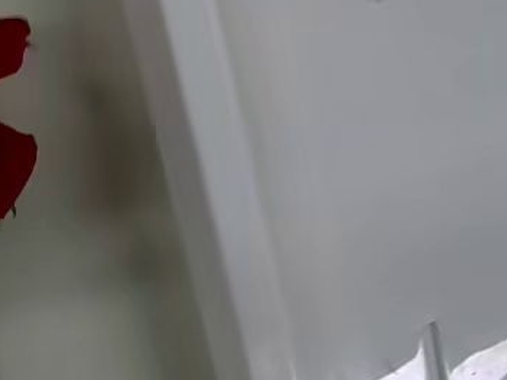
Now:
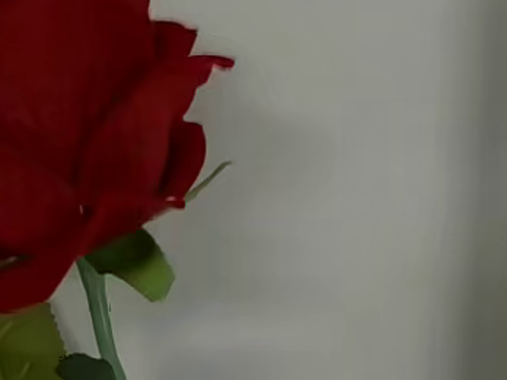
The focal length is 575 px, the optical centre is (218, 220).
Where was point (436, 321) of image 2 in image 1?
[95, 269]
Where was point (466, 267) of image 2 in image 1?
[111, 196]
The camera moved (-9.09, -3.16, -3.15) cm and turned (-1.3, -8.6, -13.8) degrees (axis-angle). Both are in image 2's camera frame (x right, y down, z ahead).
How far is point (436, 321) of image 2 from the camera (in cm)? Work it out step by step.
Match in image 1: (95, 269)
Lens distortion: small
Corrected for the turn = (95, 269) rotated by (1.3, 8.6, 13.8) degrees = (176, 235)
Disparity in x = 176 - 436 = -260 px
Pixels from centre = 176 - 218 = -42 px
Depth = (focal length × move right - pixels from centre × move ahead) / disparity = (575 × (-9.09) - (-42) × (-3.15)) / (-260) = (-5226.75 - 132.3) / (-260) = -5359.05 / (-260) = 20.6 cm
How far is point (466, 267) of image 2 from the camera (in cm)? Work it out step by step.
Match in image 1: (111, 196)
Lens distortion: small
Corrected for the turn = (111, 196) rotated by (1.3, 8.6, 13.8) degrees = (208, 169)
Disparity in x = 208 - 466 = -258 px
Pixels from centre = 208 - 218 = -10 px
Depth = (focal length × move right - pixels from centre × move ahead) / disparity = (575 × (-9.09) - (-10) × (-3.15)) / (-258) = (-5226.75 - 31.5) / (-258) = -5258.25 / (-258) = 20.4 cm
